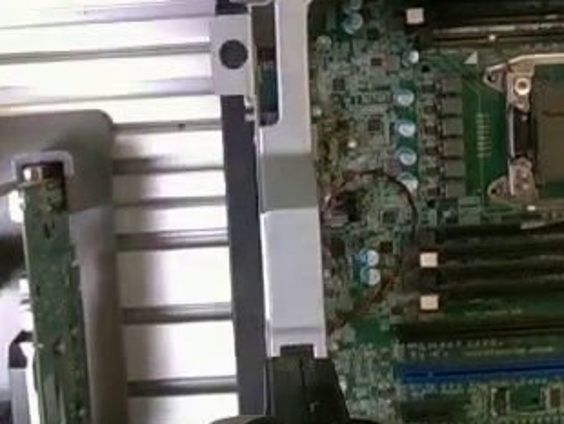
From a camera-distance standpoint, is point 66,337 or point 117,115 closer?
point 66,337

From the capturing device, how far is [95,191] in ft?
1.174

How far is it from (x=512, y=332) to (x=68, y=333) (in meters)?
0.217

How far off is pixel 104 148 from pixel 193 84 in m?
0.057

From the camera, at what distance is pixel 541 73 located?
1.166ft

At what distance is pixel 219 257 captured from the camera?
14.78 inches

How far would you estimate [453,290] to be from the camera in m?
0.360

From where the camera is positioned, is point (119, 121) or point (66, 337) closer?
point (66, 337)

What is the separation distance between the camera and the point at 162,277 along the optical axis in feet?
1.232

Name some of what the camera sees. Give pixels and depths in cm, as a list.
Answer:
- upright green card [53,328]: 31.4 cm
- case wall [281,164]: 21.7 cm

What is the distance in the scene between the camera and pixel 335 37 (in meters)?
0.352

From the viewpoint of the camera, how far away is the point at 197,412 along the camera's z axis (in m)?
0.379

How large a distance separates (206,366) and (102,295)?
2.60 inches

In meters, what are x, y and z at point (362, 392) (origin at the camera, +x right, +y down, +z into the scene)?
(0.040, 0.091, 0.368)

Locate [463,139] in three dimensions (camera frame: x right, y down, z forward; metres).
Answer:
(0.089, -0.036, 0.358)

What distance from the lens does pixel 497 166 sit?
1.181 ft

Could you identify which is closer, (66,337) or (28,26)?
(66,337)

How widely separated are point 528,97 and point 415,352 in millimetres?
138
